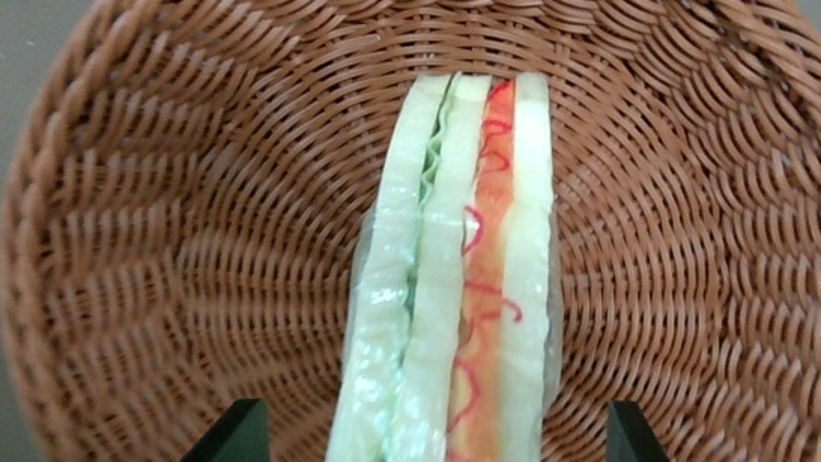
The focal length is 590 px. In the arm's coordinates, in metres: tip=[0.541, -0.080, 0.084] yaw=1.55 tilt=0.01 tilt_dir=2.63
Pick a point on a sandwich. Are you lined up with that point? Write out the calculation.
Sandwich: pixel (451, 366)
Going straight down, the gripper lands at: (442, 409)
Offset right in the image ≈ 0.004 m
Offset up in the image ≈ 0.022 m
Image right, in the arm's axes = (cos(yaw), sin(yaw)) = (cos(1.55), sin(1.55)) = (0.021, 1.000)
Image up, in the arm's axes = (-sin(yaw), cos(yaw)) = (-1.000, 0.021)
Move = offset right × image right + offset up × image up = 0.004 × (0.021, 1.000) + 0.022 × (-1.000, 0.021) = (-0.022, 0.004) m
New position = tip + move = (0.541, -0.080) + (-0.022, 0.004) = (0.519, -0.076) m
Length of the move = √((-0.022)² + 0.004²) = 0.022 m
Lined up (within 0.02 m)? 0.022 ≥ 0.02, so no
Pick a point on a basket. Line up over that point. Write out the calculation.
Basket: pixel (721, 155)
Going straight down, the gripper lands at: (442, 409)
Offset right in the image ≈ 0.100 m
Offset up in the image ≈ 0.068 m
Image right, in the arm's axes = (cos(yaw), sin(yaw)) = (cos(1.55), sin(1.55)) = (0.021, 1.000)
Image up, in the arm's axes = (-sin(yaw), cos(yaw)) = (-1.000, 0.021)
Move = offset right × image right + offset up × image up = 0.100 × (0.021, 1.000) + 0.068 × (-1.000, 0.021) = (-0.066, 0.101) m
New position = tip + move = (0.541, -0.080) + (-0.066, 0.101) = (0.475, 0.021) m
Length of the move = √((-0.066)² + 0.101²) = 0.121 m
Lined up already (within 0.02 m)? 0.121 ≥ 0.02, so no
